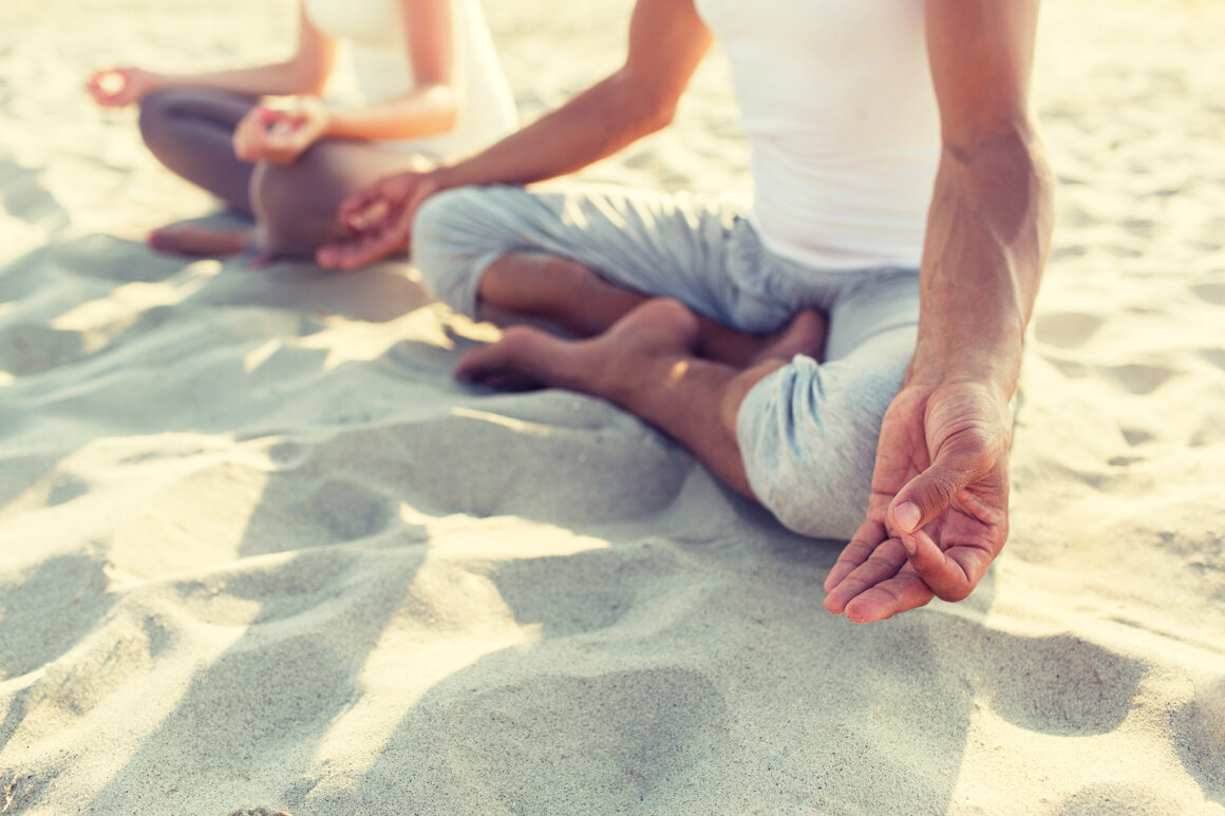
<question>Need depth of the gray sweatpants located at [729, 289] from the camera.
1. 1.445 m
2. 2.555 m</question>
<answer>1</answer>
